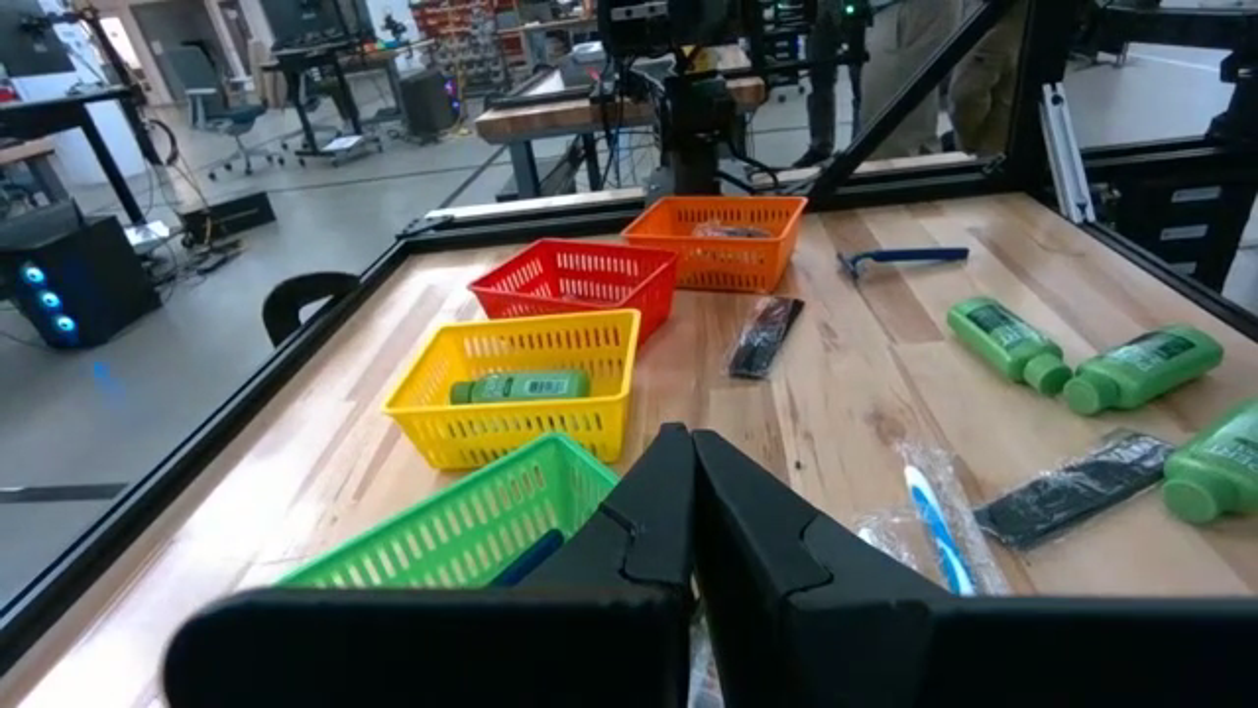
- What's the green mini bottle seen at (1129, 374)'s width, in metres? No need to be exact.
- ~0.04 metres.
